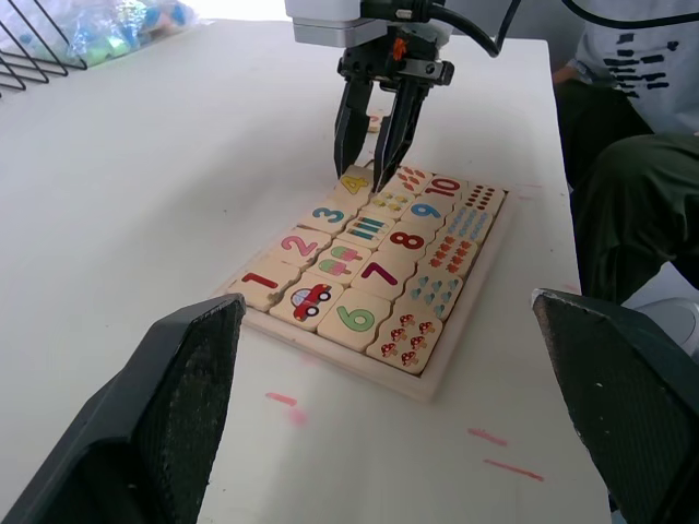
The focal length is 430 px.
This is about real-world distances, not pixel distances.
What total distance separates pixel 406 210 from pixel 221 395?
23.2cm

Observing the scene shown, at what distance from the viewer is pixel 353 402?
0.190m

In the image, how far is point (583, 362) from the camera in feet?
0.269

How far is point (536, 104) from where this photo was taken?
50.7cm

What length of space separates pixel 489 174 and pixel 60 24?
56.5cm

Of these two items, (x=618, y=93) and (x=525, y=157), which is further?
(x=618, y=93)

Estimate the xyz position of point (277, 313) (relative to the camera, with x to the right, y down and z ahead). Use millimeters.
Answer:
(-38, 27, 226)

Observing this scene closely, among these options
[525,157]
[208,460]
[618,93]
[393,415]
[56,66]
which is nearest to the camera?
[208,460]

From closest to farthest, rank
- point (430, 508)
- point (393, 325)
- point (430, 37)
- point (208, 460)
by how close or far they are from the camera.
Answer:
point (208, 460) < point (430, 508) < point (393, 325) < point (430, 37)

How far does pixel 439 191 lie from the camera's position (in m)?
0.317

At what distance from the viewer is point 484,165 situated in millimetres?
359

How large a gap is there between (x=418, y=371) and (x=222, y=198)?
0.197 m

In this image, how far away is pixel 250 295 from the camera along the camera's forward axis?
9.26 inches

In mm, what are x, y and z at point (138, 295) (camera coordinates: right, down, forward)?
(-117, 19, 237)

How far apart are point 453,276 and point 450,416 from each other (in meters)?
0.086

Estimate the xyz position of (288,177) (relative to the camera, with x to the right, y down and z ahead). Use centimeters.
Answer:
(-4.8, -6.6, 33.9)

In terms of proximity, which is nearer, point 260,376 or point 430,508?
point 430,508

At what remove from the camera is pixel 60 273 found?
0.819 feet

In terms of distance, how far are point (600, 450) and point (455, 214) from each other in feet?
0.752

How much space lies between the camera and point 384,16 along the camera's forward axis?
22.6 centimetres

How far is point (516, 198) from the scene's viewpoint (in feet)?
1.049

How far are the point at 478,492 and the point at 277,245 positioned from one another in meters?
0.173

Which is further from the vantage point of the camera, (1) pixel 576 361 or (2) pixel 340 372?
(2) pixel 340 372
